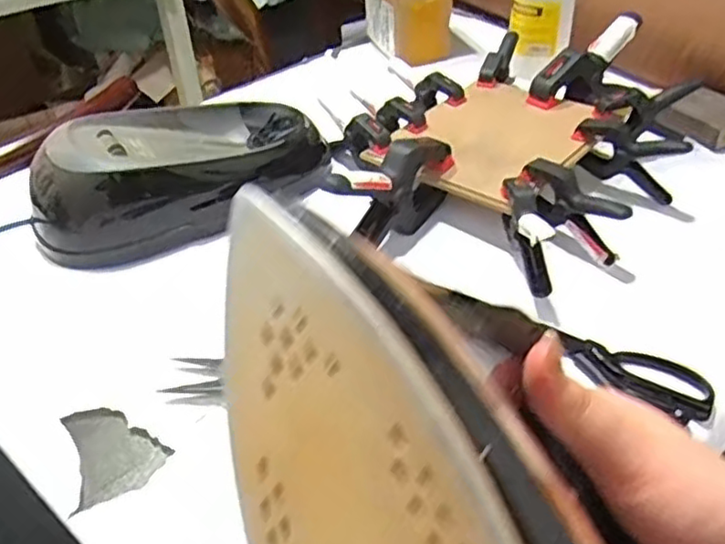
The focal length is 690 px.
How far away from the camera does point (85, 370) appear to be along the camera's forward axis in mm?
547

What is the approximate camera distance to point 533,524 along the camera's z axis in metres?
0.206

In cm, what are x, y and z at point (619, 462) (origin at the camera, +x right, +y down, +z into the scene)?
(9.5, 7.1, 25.4)

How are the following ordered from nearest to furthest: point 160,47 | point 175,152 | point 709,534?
point 709,534
point 175,152
point 160,47

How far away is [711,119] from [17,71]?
2132mm

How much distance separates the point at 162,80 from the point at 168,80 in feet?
0.111

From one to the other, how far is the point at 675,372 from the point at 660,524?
28.6 cm

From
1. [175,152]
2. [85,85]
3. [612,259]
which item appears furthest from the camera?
[85,85]

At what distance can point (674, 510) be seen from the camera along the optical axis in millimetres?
254

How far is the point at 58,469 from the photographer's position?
47.4 centimetres

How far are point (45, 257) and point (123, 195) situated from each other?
0.306 ft

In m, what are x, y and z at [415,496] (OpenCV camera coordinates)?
(0.014, 0.059, 0.179)

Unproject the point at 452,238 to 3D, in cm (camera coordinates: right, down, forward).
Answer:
(8.6, -3.2, 65.5)

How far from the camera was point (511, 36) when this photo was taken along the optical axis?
84.1 centimetres

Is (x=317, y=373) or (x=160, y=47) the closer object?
(x=317, y=373)

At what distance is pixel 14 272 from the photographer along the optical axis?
0.638 meters

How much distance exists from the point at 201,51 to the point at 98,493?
5.650 ft

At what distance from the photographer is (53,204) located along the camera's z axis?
639 millimetres

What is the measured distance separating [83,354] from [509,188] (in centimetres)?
38.4

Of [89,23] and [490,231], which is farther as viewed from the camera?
[89,23]

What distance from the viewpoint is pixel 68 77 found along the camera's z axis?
2.154 meters

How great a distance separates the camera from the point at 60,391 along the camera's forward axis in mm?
532
